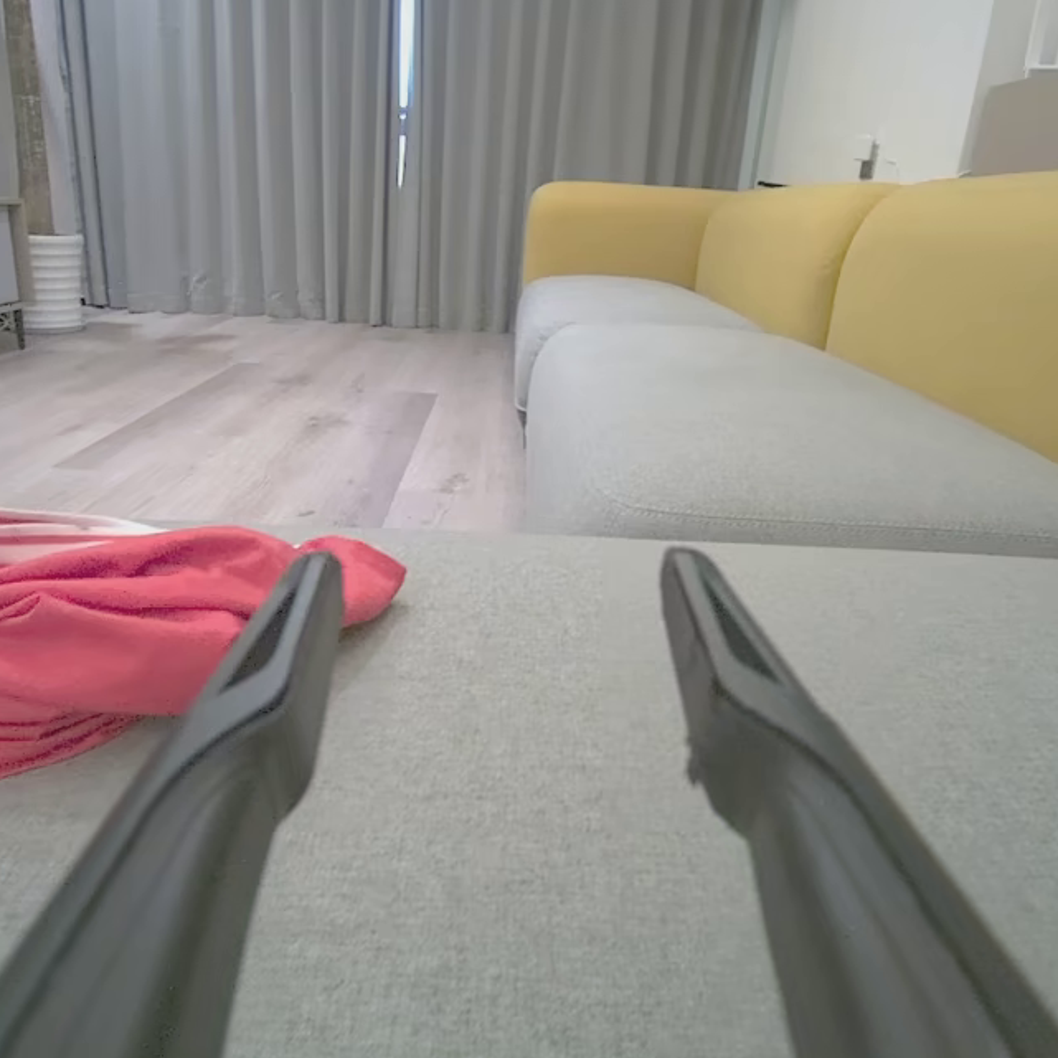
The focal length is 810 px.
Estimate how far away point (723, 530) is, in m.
0.685
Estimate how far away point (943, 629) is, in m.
0.403
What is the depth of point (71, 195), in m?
3.573
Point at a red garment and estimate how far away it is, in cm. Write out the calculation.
Pixel: (81, 634)
Edges: (65, 550), (76, 752)
Span in pixels = √((76 − 65)² + (752 − 550)²) = 202 px
Physical span ≈ 7.1 cm
Depth = focal length × physical span / span in pixels = 810 × 7.1 / 202 = 28.5 cm
